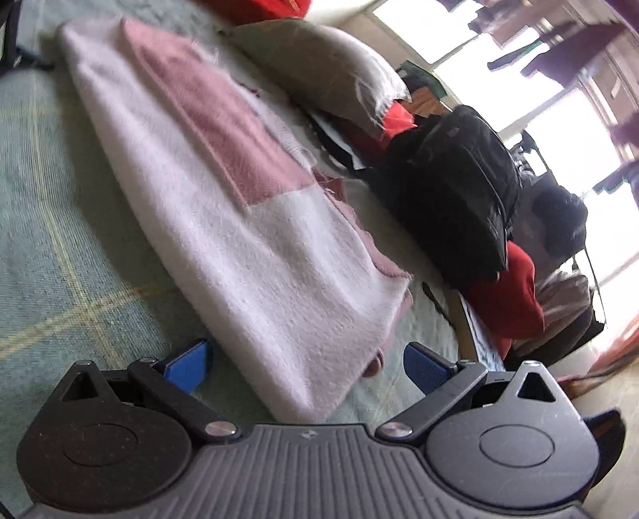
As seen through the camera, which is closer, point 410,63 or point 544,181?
point 544,181

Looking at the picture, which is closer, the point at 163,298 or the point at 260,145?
the point at 163,298

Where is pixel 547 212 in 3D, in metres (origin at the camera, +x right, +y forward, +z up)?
(1.325, 1.249, 0.349)

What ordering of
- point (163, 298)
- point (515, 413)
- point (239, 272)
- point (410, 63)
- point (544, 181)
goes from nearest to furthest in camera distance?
point (515, 413) < point (163, 298) < point (239, 272) < point (544, 181) < point (410, 63)

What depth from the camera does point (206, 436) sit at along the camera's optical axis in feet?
0.183

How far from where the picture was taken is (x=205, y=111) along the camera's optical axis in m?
0.218

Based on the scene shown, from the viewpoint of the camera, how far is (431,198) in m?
0.478

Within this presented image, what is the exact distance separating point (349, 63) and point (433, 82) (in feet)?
4.072

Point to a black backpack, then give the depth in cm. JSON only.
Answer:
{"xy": [451, 200], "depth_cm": 45.8}

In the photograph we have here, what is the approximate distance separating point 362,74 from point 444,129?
23.5 centimetres

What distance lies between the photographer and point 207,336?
14.7 cm

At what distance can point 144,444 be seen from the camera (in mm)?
47

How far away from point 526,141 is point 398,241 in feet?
5.013

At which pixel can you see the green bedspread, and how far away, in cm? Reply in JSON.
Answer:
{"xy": [60, 224], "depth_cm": 10.4}

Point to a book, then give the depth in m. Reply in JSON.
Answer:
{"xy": [475, 331], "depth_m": 0.541}

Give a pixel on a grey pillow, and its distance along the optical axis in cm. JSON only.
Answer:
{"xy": [320, 68], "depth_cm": 52.1}

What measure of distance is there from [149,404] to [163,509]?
0.047 meters

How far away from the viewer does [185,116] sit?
199 mm

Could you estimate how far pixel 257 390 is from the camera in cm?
14.2

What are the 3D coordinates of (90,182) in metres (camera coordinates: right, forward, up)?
(-0.126, 0.130, 0.053)

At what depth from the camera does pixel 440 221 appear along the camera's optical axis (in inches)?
19.73
